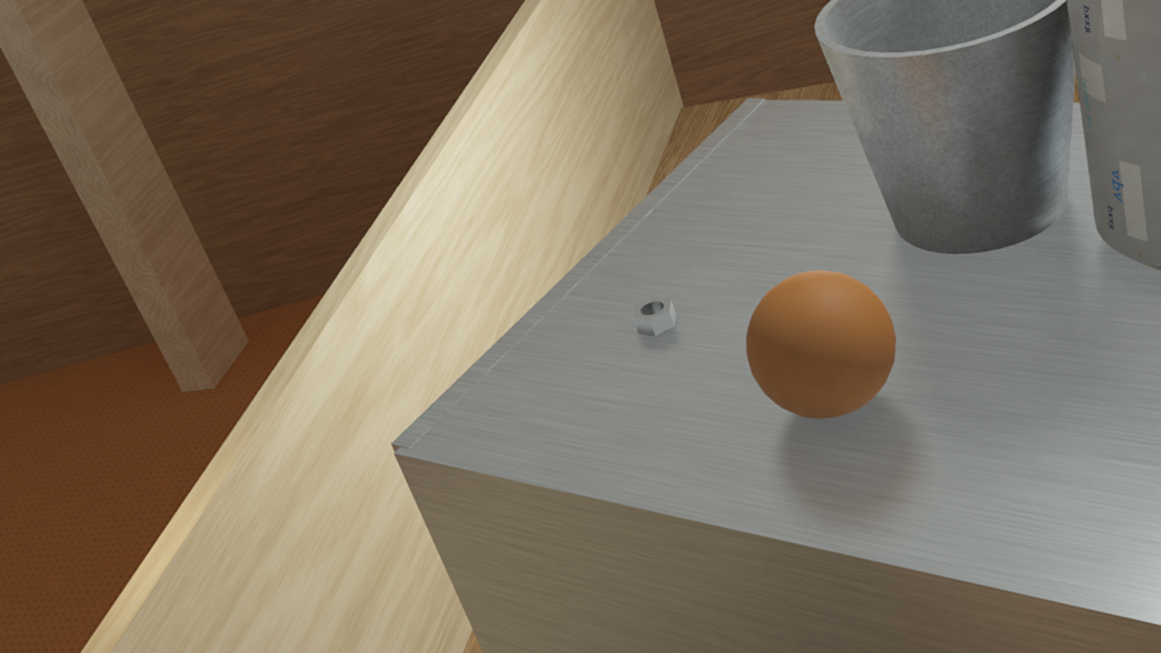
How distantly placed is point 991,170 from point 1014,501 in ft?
0.409

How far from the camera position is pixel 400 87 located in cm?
325.9

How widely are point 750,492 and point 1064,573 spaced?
92mm

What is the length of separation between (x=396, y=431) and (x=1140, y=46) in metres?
0.789

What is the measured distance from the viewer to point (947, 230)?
18.67 inches

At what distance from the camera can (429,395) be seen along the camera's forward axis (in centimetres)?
116.8

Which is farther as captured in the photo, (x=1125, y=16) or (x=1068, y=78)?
(x=1068, y=78)

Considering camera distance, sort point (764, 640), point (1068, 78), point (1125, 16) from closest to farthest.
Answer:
point (1125, 16) → point (764, 640) → point (1068, 78)

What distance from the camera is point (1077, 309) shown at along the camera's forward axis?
1.428 ft

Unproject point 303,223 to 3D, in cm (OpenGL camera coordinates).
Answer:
(-65.3, 24.3, -342.6)

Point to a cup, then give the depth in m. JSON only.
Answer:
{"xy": [959, 112], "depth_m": 0.441}

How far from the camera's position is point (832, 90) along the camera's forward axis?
1.865 meters

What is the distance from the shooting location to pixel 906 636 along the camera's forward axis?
381 mm

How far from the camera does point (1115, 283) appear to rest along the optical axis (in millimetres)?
441

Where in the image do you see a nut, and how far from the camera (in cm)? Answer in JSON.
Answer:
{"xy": [654, 316], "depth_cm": 48.9}

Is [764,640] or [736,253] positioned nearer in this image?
[764,640]

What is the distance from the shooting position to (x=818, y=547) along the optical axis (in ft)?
1.250

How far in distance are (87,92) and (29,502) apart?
87.9 cm

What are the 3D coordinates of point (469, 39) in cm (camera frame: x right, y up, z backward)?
(-24.5, 63.3, -320.6)
